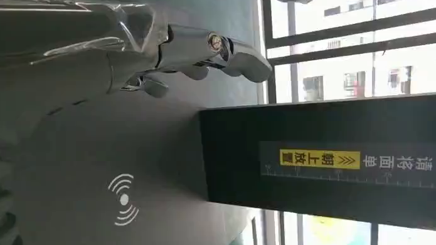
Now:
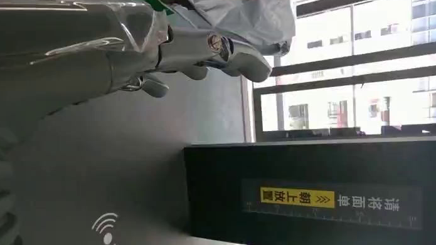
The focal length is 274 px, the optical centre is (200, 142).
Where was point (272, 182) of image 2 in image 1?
[292, 144]
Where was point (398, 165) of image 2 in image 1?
[434, 120]
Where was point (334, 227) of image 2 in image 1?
[358, 189]
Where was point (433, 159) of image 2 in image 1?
out of view
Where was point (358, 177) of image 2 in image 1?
[387, 135]
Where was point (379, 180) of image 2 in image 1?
[411, 138]
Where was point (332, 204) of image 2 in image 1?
[357, 165]
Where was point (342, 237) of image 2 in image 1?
[367, 199]
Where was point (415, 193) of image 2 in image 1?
out of view
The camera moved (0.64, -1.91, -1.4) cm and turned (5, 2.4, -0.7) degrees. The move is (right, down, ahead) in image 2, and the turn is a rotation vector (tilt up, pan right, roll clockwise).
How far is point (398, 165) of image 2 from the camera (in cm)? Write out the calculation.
Match in image 1: (434, 120)
Lens distortion: small
Corrected for the turn = (434, 120) rotated by (-5, -2.4, 0.7) degrees = (414, 147)
Parallax in y = 147 - 165 = -18 px
Pixels from centre = 147 - 142 = 5 px
Depth = (focal length * move down - pixels from centre * move ahead) / parallax = (274 * (-1.91) - 5 * (-1.4)) / (-18) = (-523.34 - (-7)) / (-18) = -516.34 / (-18) = 28.7 cm
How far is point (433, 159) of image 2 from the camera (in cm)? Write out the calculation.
Match in image 1: out of view, so can't triangulate
Estimated depth ~ 26.8 cm
